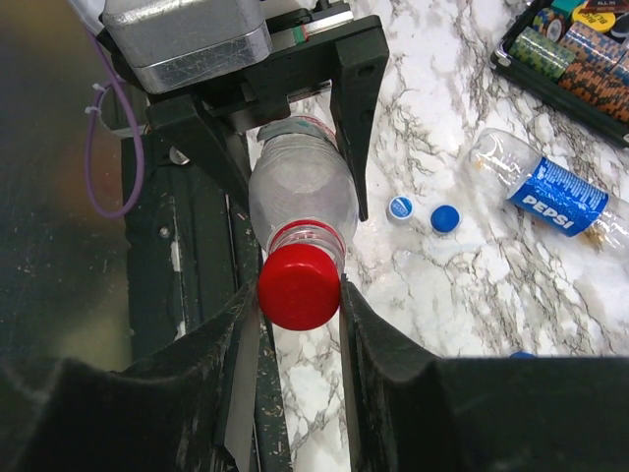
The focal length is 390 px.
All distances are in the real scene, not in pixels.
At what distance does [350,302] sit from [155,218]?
0.404 metres

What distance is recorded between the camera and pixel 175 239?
45.6 centimetres

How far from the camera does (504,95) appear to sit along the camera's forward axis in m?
0.487

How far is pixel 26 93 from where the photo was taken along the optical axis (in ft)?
1.689

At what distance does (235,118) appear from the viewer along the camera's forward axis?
217 mm

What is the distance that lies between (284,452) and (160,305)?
0.210m

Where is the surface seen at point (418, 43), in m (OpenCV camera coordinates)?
(0.135, -0.259, 0.510)

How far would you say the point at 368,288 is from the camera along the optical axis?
1.428ft

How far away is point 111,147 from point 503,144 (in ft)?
1.544

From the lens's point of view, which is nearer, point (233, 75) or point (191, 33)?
point (191, 33)

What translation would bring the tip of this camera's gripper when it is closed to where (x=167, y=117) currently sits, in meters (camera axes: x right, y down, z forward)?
(-0.056, -0.069, 0.009)

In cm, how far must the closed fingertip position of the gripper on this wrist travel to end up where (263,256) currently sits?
30.5

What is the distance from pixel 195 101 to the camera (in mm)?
160

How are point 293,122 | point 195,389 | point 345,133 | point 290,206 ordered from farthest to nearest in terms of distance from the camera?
point 293,122 > point 345,133 > point 290,206 > point 195,389

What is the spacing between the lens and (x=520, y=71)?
46.2 cm

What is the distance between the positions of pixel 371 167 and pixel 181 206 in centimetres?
23.5

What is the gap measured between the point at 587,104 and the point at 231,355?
516mm

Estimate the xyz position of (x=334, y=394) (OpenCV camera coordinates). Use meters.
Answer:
(0.019, 0.167, 0.409)

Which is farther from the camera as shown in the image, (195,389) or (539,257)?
(539,257)

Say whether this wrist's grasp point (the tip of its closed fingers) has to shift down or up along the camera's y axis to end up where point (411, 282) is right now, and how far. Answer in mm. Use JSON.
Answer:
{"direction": "down", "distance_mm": 31}

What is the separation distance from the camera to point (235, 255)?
45.4cm

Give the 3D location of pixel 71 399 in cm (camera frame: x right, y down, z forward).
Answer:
(-2.3, 1.5, 3.6)

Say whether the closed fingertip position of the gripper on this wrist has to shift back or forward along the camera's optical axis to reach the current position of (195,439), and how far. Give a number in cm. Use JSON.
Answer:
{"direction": "back", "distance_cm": 8.7}

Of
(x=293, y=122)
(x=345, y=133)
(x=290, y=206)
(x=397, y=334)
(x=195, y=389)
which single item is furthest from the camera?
(x=293, y=122)

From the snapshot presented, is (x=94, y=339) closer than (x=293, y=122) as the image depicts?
No

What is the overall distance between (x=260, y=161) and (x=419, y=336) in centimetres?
29.6

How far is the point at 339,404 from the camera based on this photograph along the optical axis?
40.7cm
